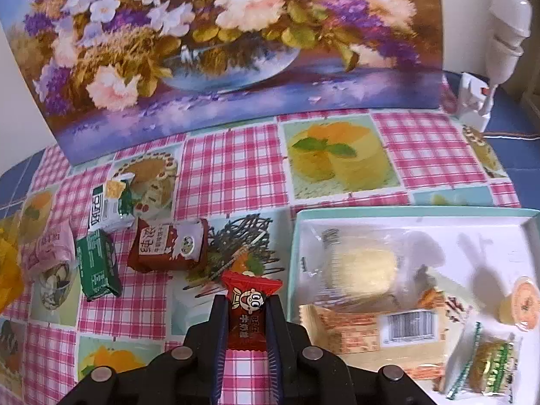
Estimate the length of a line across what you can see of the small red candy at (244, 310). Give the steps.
True span ≈ 3.7 cm
Endpoints: (236, 350), (253, 275)
Span in the image = √((253 - 236)² + (350 - 275)²) = 77 px
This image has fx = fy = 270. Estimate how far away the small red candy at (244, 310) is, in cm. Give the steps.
Depth = focal length × true span / span in the image = 270 × 3.7 / 77 = 13.0 cm
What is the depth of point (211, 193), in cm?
28.9
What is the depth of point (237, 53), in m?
0.260
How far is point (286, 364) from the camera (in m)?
0.077
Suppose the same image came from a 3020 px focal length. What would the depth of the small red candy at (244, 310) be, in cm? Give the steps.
Depth = focal length × true span / span in the image = 3020 × 3.7 / 77 = 145.1 cm
